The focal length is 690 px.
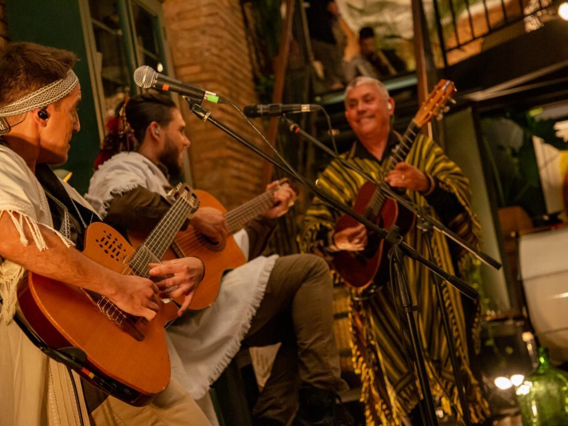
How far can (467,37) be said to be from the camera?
929 centimetres

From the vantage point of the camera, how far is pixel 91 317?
1.80m

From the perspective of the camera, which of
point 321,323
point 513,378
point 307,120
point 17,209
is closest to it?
point 17,209

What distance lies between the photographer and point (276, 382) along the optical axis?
3.02 meters

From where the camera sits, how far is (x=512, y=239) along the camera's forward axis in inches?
256

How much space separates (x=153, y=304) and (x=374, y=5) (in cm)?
867

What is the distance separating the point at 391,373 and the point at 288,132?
276 centimetres

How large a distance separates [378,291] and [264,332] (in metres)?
0.72

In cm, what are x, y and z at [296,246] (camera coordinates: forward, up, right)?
(529, -25, 10)

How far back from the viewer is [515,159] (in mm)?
7080

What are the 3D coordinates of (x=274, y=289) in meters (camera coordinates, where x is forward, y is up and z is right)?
(2.91, -0.32, -0.04)

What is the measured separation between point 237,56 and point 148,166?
3.30 metres

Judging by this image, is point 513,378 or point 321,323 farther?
point 513,378

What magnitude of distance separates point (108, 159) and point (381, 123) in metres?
1.43

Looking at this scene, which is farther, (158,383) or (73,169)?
(73,169)

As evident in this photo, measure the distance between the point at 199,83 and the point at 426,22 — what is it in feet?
5.99

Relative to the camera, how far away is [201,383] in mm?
2682

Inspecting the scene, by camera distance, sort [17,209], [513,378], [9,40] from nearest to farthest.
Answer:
1. [17,209]
2. [9,40]
3. [513,378]

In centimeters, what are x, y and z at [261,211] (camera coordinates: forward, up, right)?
(329, 1, -11)

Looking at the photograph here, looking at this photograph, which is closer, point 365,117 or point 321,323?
point 321,323

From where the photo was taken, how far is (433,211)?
345 centimetres

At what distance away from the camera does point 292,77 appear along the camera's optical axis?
6220 mm

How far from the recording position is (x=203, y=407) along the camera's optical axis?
2.74 m
